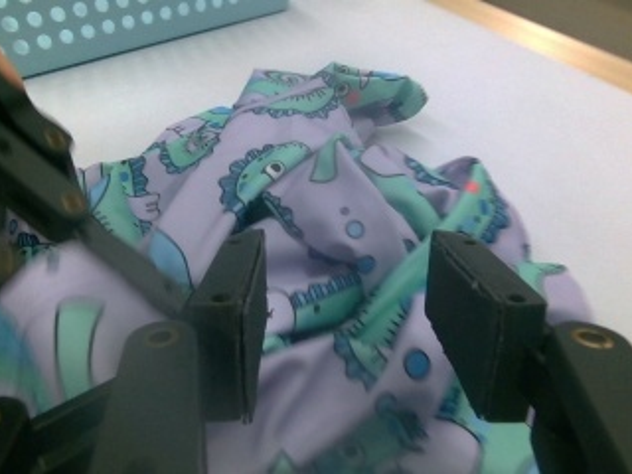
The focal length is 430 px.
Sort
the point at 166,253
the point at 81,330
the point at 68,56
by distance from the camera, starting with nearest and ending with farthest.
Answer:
1. the point at 81,330
2. the point at 166,253
3. the point at 68,56

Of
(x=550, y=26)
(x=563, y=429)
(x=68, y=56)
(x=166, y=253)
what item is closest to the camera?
(x=563, y=429)

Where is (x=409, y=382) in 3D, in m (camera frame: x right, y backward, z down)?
(0.023, -0.105, 0.035)

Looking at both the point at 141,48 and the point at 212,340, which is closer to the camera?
the point at 212,340

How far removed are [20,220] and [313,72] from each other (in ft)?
0.81

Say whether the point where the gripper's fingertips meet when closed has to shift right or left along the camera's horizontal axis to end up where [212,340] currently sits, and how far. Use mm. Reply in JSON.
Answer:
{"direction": "left", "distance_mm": 24}

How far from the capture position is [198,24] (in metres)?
0.35

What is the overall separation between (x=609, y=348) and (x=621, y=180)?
24.3 centimetres

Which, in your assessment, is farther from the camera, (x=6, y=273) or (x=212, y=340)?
(x=6, y=273)

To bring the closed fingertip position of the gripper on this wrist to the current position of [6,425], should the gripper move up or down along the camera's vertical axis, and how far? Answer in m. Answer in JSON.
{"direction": "down", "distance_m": 0.017}

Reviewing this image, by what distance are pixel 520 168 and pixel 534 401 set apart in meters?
0.22

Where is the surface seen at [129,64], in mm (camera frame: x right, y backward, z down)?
(-143, -324, -132)

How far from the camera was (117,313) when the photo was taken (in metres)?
0.12

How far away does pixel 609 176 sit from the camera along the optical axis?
25.8cm

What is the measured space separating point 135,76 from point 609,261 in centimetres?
32.5

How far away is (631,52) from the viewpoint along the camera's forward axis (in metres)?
1.20

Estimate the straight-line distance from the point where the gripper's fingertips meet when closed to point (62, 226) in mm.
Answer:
82

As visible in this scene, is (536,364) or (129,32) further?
(129,32)

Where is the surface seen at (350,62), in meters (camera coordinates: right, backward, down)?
(0.027, -0.337, -0.137)

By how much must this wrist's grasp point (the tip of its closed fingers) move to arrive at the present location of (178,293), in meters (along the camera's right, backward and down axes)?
(-0.043, -0.001, 0.009)

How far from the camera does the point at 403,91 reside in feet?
0.85

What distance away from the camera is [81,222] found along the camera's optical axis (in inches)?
4.79

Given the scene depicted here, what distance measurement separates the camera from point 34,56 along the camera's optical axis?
294 mm

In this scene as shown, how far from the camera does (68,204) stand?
122 millimetres

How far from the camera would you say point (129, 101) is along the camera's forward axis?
11.45 inches

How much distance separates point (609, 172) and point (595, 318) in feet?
0.37

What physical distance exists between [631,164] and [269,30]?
11.40 inches
